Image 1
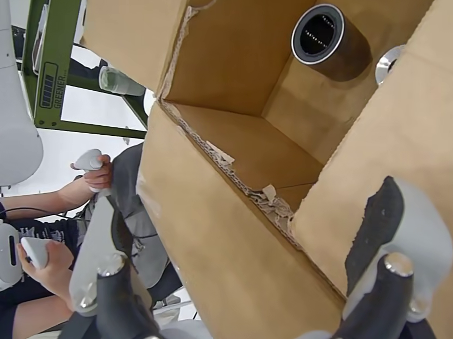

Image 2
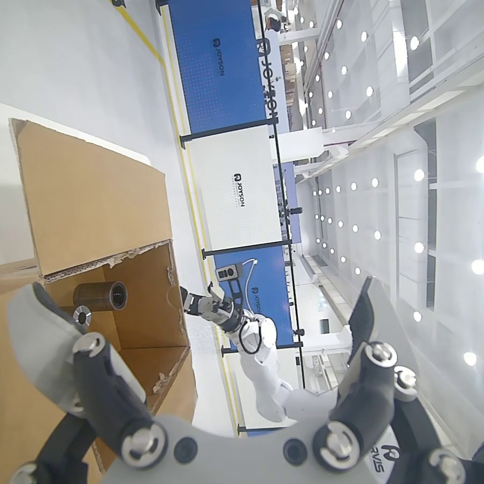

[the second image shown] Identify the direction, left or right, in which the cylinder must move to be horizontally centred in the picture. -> Right.
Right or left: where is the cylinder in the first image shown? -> Right.
